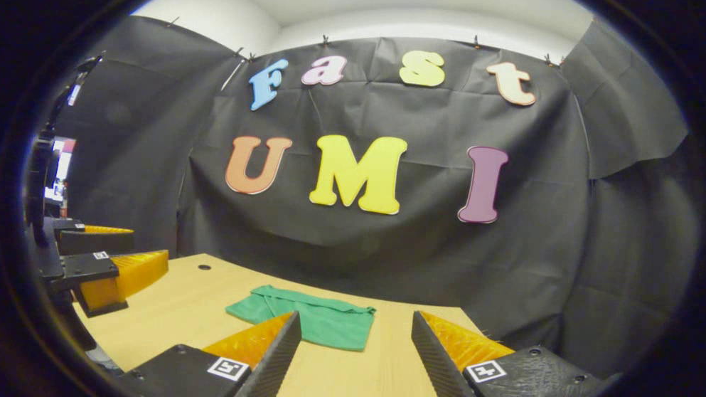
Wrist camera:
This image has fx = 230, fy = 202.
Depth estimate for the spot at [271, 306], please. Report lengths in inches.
~21.7in.
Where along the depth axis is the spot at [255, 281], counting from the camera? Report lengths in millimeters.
~724mm.
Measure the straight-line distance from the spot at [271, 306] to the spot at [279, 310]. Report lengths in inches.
~1.2in.
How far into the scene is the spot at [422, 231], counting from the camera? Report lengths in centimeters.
~75.2cm.
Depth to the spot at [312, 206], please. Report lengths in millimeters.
~859mm.
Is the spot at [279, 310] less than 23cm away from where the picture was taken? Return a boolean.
False
